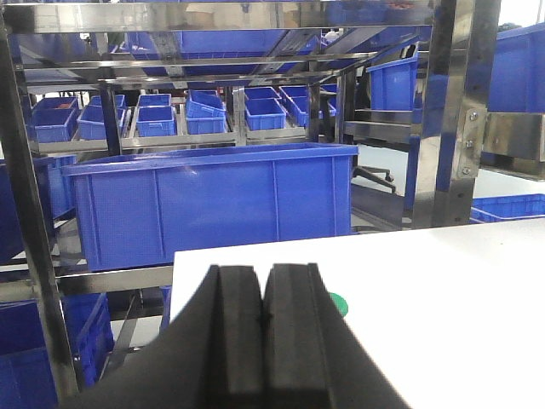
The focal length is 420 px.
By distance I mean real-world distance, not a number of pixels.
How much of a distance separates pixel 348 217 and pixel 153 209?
0.325 meters

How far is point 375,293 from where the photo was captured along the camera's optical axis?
50.1 cm

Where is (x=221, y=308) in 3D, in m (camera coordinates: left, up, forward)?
(0.009, -0.028, 0.096)

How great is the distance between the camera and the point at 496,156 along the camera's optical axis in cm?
72.6

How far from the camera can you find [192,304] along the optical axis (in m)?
0.095

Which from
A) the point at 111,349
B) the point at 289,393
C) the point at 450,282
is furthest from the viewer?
the point at 111,349

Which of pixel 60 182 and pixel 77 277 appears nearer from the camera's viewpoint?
pixel 77 277

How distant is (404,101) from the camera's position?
1.216 metres

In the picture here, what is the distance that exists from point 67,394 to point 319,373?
83.9 centimetres

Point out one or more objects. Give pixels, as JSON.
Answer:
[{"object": "green button", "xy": [340, 303]}]

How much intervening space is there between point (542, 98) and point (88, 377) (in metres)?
1.041

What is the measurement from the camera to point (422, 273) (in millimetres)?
542

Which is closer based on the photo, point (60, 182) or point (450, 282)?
point (450, 282)

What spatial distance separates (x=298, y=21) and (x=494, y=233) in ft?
1.433

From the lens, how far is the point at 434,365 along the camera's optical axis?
0.386 metres

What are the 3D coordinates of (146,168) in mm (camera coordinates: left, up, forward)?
(179, 29, 647)

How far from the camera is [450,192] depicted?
0.779m

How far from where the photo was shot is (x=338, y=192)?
70.7 cm
